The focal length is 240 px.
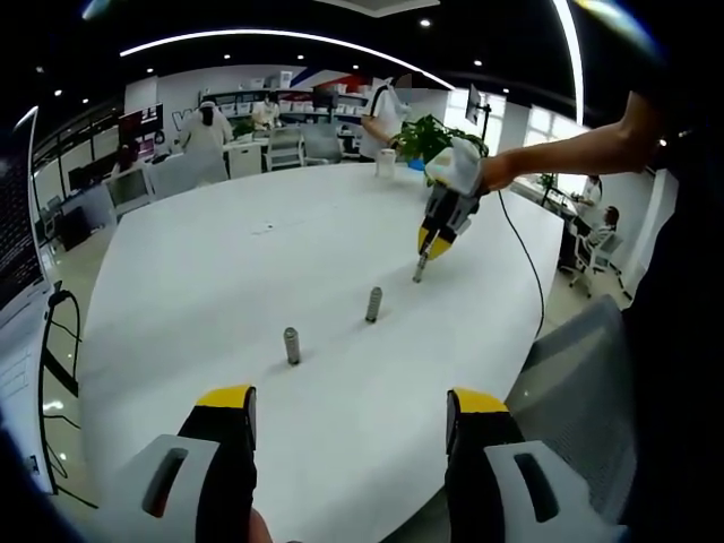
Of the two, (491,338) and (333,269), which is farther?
(333,269)

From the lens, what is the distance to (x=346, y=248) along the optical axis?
0.502 metres

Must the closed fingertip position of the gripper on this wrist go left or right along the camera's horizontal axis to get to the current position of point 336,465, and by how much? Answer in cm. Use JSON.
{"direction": "left", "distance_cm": 2.2}

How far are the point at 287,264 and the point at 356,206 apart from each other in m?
0.360

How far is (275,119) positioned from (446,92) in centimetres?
444.4

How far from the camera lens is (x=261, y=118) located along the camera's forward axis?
3.360 meters

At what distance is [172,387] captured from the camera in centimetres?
21.1

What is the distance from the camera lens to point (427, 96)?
4.854 m

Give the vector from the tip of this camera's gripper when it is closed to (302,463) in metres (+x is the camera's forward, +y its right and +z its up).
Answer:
(0.065, -0.056, -0.118)

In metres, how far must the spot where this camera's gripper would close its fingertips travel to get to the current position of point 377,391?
0.158

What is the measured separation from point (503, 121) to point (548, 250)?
18.592 ft

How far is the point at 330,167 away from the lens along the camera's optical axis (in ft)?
3.789

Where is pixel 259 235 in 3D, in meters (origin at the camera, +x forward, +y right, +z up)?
(0.514, -0.222, 0.106)

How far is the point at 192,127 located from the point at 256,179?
1654mm

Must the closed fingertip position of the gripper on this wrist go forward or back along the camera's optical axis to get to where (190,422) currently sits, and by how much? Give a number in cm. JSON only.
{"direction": "back", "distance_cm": 5.1}

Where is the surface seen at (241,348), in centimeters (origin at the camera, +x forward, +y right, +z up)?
(27.9, -14.9, -8.7)

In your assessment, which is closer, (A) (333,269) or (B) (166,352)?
(B) (166,352)

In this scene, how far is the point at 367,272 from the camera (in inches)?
17.30

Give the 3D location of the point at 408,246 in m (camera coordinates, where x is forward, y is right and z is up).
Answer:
(0.540, 0.122, 0.083)

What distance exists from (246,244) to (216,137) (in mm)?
2188

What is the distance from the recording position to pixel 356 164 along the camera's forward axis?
130.0cm

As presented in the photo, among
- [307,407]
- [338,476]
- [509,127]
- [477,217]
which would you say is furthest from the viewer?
[509,127]

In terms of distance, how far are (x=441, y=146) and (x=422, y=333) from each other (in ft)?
2.262

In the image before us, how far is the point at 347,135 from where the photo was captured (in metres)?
5.057

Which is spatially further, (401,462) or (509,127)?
(509,127)

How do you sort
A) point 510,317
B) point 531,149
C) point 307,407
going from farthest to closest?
point 510,317 > point 531,149 > point 307,407

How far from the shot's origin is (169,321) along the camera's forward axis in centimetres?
28.9
